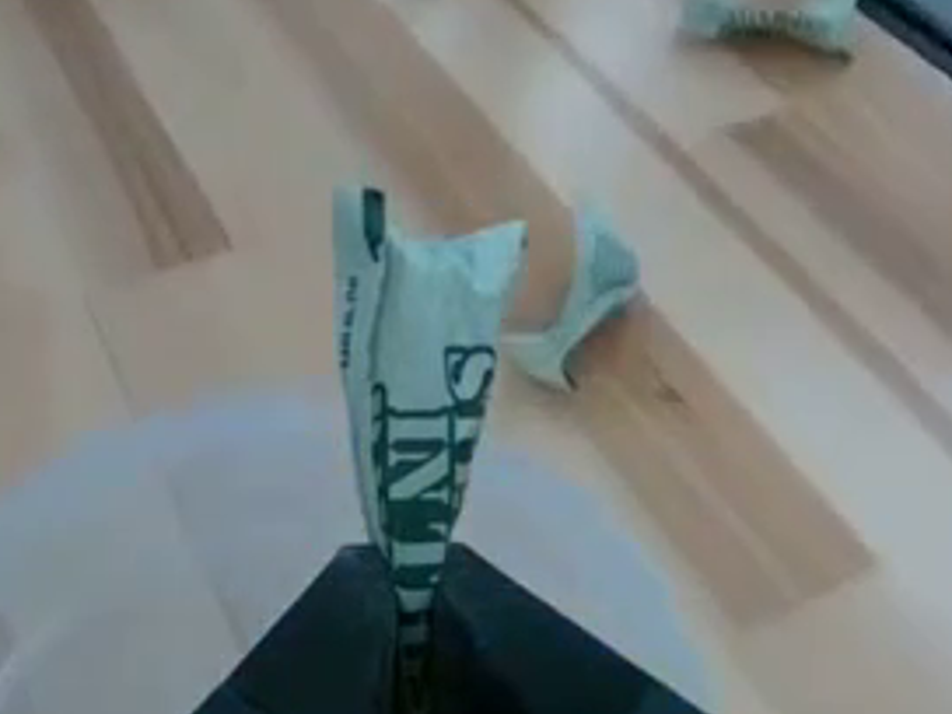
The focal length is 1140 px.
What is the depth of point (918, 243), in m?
0.306
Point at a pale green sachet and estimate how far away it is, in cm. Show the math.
Pixel: (719, 19)
Edges: (684, 15), (852, 15)
Apparent span = 852 - 684 = 168 px
Physical span ≈ 5.2 cm
Depth = focal length * physical span / apparent span = 1140 * 5.2 / 168 = 35.3 cm
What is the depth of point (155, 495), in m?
0.162
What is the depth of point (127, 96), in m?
0.357
